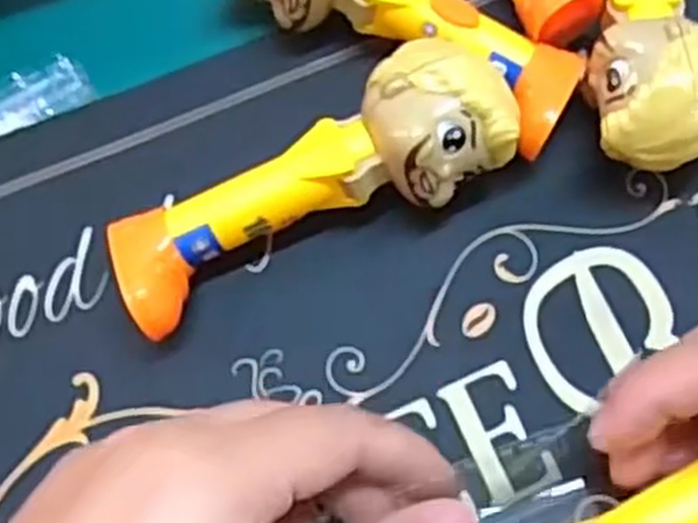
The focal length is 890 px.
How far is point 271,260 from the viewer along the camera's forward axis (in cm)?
28.1

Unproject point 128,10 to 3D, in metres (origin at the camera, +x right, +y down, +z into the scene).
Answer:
(-0.075, -0.086, 0.306)

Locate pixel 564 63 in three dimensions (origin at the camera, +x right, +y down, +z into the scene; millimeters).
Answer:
(66, -61, 266)

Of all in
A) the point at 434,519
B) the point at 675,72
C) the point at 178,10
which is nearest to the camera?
the point at 434,519

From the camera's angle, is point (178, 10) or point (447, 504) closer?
point (447, 504)

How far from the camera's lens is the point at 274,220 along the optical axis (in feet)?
0.864

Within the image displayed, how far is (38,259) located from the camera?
0.285 meters

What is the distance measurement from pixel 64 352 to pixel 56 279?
23 millimetres

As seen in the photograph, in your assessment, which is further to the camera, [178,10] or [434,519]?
[178,10]

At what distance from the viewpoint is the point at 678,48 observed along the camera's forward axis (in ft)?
0.792

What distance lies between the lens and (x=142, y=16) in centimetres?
30.7

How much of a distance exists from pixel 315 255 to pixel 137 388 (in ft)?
0.215

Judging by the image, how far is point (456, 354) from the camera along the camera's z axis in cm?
26.9

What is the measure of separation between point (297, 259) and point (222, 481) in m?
0.106

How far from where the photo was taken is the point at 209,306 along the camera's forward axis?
27.6 centimetres

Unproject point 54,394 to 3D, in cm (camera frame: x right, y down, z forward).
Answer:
(-8.6, 3.9, 27.3)

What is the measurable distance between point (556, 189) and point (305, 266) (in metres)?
0.083

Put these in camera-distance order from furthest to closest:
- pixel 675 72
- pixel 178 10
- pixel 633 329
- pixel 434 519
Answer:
1. pixel 178 10
2. pixel 633 329
3. pixel 675 72
4. pixel 434 519

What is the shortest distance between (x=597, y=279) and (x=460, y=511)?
0.091 m

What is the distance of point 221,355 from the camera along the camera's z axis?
0.273 metres

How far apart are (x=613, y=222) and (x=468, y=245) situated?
0.047 metres

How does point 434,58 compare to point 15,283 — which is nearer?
point 434,58

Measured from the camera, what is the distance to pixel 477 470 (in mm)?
259
